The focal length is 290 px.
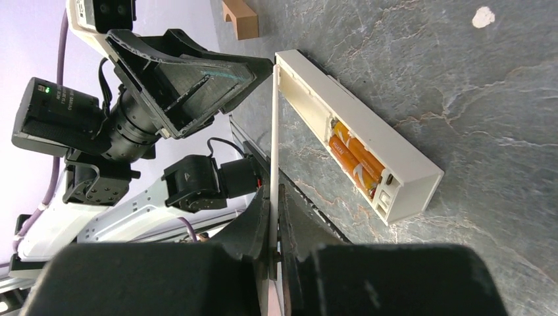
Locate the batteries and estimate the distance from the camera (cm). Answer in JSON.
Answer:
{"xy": [351, 159], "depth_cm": 14.7}

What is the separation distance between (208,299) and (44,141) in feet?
1.046

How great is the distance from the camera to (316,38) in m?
0.197

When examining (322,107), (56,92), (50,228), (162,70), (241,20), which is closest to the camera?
(322,107)

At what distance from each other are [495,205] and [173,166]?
0.433 metres

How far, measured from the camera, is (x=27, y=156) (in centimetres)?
64.2

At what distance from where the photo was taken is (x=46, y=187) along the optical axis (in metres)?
0.675

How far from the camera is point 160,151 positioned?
2.414 feet

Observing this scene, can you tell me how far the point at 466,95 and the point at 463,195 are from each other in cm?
4.0

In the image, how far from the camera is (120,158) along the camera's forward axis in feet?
1.057

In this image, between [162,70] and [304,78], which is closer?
[304,78]

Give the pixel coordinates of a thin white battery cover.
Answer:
[275,126]

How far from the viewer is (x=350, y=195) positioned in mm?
207

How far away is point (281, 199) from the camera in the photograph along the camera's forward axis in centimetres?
12.1

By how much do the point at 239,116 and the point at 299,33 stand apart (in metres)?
0.390

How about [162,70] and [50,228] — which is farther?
[50,228]

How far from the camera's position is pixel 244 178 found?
1.538 feet

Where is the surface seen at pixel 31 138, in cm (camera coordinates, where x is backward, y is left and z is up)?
(-26.3, 23.0, 1.9)

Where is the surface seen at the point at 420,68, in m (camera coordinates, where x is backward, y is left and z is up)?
(-0.119, -0.060, 0.038)
